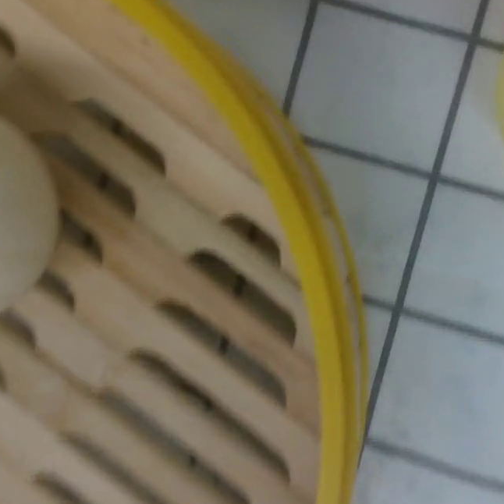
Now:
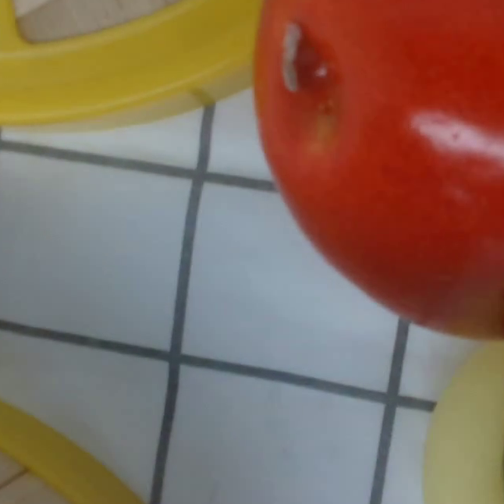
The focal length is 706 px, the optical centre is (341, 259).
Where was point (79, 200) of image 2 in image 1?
out of view
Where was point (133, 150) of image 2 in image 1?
out of view
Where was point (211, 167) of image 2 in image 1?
out of view
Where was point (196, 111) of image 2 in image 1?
out of view
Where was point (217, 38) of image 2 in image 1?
out of view
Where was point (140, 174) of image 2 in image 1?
out of view
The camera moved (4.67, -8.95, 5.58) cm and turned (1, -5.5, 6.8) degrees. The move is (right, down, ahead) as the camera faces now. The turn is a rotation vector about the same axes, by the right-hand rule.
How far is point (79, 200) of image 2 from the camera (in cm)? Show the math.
Same point in image 1: out of view, so can't triangulate
Estimated depth: about 16.7 cm
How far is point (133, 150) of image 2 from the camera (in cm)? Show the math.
Same point in image 1: out of view, so can't triangulate
Estimated depth: about 16.4 cm
